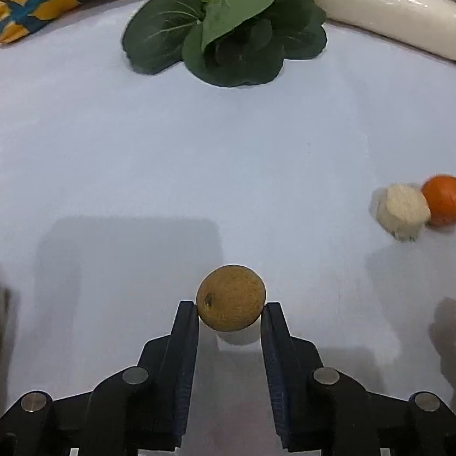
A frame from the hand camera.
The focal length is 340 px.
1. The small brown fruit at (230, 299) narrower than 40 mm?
yes
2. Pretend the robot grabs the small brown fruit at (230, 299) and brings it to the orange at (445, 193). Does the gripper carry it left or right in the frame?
right
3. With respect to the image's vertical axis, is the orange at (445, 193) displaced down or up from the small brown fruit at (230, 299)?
up
